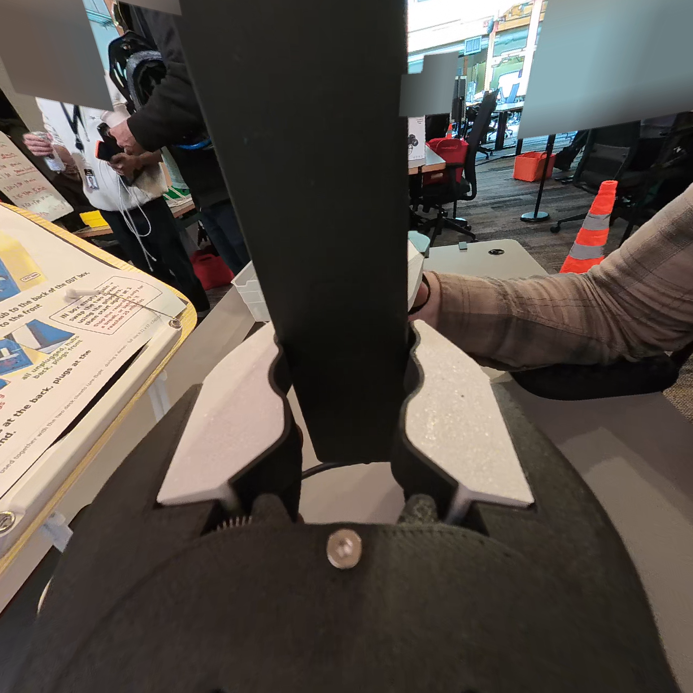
Please compare the surface at (649, 382) and the surface at (517, 468) and say which is nearer to the camera. Answer: The surface at (517, 468)
Check whether the distance from the camera to the surface at (187, 403) exceeds 40 mm. Answer: Yes
If I'm looking through this camera, how far away is the surface at (525, 38)? Answer: 4894 mm
Which object lies further away from the lens, the surface at (60, 585) or the surface at (213, 252)? Answer: The surface at (213, 252)
Tell me the distance between the surface at (60, 585) and the surface at (390, 68). Answer: 115 mm
If you measured straight from the surface at (187, 403) to the surface at (649, 382) with a ruler, what would you get? Answer: 482 mm
Guess how far the surface at (390, 68) is from the lens. Answer: 62 mm
